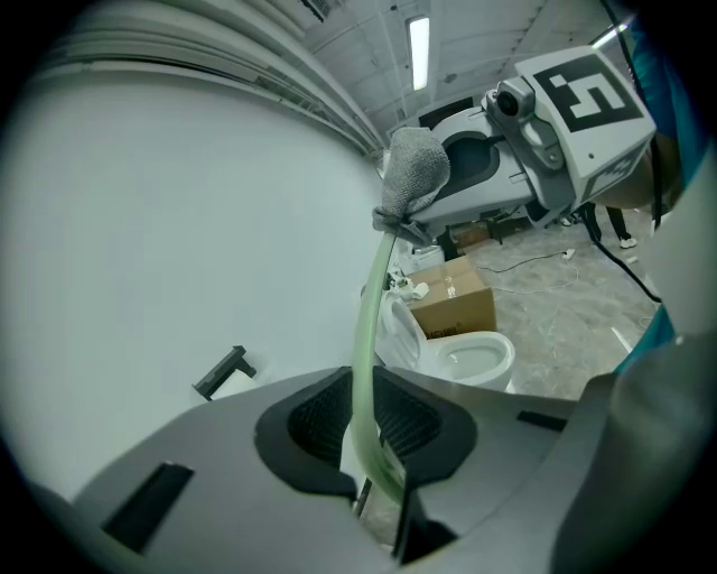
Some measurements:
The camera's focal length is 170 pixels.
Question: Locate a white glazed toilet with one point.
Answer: [476, 362]

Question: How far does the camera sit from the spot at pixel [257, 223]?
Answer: 65.1 centimetres.

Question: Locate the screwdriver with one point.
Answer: Can't see any screwdriver.

